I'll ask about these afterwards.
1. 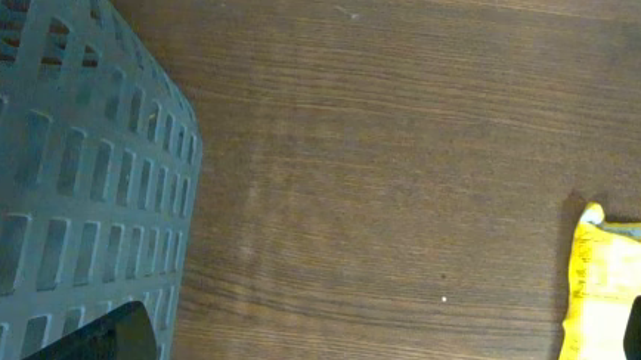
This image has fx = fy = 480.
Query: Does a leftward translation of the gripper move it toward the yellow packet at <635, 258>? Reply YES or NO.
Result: NO
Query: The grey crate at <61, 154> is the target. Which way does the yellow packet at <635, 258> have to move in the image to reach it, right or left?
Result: left
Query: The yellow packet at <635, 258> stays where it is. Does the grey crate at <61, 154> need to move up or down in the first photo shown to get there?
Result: down
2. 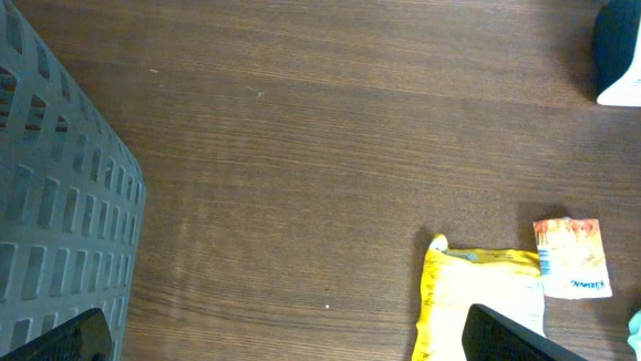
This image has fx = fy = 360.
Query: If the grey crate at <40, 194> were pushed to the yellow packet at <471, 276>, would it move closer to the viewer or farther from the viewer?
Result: farther
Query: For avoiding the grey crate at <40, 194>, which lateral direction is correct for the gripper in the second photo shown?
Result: right
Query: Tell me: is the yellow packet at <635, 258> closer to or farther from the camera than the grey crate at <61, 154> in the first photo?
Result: farther
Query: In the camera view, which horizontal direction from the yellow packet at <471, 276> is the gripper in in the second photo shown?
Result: left
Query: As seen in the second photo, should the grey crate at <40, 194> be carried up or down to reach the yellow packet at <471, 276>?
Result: down
